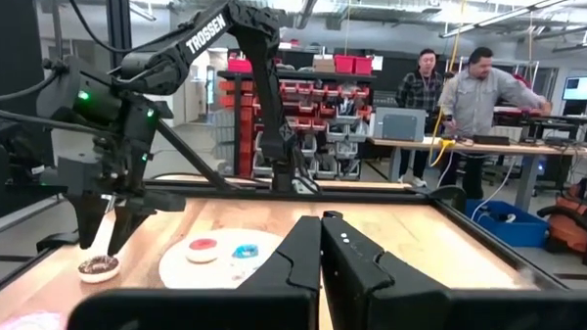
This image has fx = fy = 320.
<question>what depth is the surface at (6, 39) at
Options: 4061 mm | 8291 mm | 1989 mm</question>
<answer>1989 mm</answer>
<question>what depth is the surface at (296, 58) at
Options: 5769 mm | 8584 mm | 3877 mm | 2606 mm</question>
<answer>2606 mm</answer>
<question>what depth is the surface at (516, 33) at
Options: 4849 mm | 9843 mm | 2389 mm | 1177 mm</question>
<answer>4849 mm</answer>
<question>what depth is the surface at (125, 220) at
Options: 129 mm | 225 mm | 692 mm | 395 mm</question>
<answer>395 mm</answer>
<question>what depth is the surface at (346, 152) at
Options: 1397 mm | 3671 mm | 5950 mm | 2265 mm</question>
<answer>2265 mm</answer>
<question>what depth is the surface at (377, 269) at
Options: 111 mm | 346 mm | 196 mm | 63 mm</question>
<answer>63 mm</answer>
